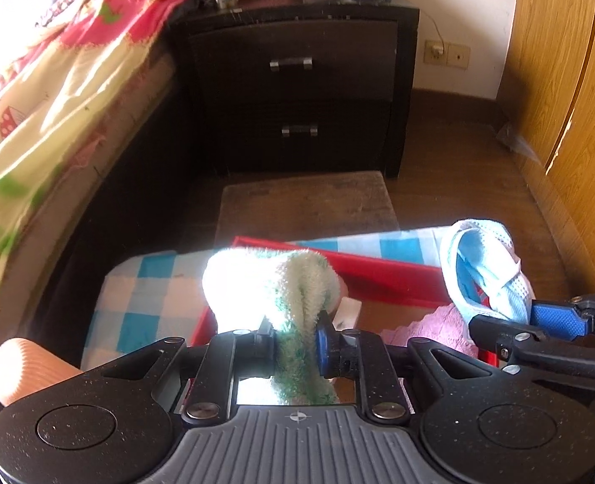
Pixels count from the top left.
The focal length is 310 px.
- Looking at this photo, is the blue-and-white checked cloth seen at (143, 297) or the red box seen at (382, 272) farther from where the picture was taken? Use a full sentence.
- Between the blue-and-white checked cloth seen at (143, 297) and the red box seen at (382, 272), the object deeper in the scene is the blue-and-white checked cloth.
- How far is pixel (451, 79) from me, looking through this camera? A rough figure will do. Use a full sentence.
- Relative to the camera, pixel (451, 79) sits at a depth of 0.92 m.
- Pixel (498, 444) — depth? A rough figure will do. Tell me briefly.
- Along the camera's viewing axis, pixel (498, 444) is 0.04 m out.
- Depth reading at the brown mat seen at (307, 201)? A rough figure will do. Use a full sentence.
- Seen from the camera, the brown mat seen at (307, 201) lies at a depth of 0.48 m.
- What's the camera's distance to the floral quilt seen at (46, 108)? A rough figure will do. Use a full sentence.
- From the lens, the floral quilt seen at (46, 108) is about 0.39 m away.
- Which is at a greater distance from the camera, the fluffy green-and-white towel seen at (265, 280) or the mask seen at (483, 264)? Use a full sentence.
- Measured from the camera, the farther of the fluffy green-and-white towel seen at (265, 280) and the mask seen at (483, 264) is the mask.
